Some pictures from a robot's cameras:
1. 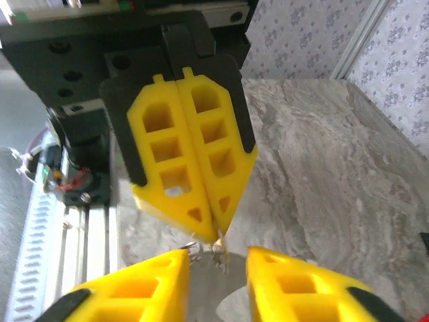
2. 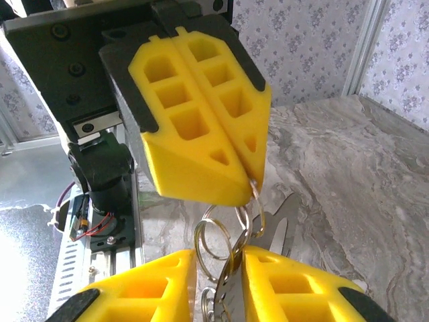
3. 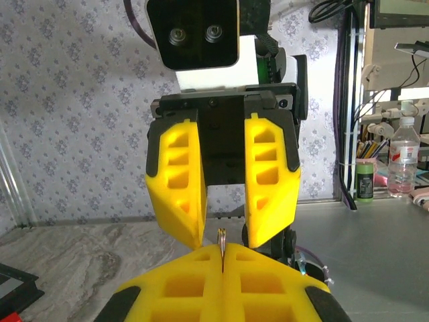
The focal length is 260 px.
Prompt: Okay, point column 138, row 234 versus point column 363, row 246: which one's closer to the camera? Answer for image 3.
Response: point column 363, row 246

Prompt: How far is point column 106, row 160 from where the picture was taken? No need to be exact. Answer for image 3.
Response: approximately 32 inches

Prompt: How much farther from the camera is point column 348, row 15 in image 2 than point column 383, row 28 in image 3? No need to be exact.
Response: 7 inches

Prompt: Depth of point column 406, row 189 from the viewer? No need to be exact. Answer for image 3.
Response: approximately 29 inches

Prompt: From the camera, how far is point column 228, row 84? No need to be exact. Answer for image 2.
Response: approximately 4 inches

